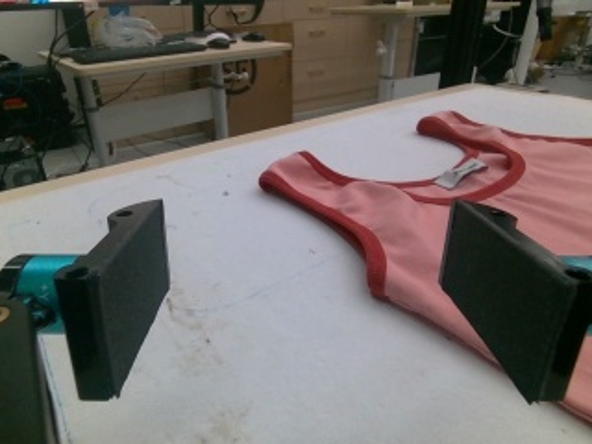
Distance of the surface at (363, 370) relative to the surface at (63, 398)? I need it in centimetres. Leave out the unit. 12
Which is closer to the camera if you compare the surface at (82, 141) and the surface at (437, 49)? surface at (82, 141)
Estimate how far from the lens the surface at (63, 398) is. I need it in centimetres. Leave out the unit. 15
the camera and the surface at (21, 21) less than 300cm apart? Yes.
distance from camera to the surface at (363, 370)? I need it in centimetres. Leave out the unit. 17
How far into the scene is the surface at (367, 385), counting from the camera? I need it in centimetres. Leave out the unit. 16
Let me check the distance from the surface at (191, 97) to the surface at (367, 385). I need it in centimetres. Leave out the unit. 183
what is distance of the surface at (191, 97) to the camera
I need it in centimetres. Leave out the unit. 180
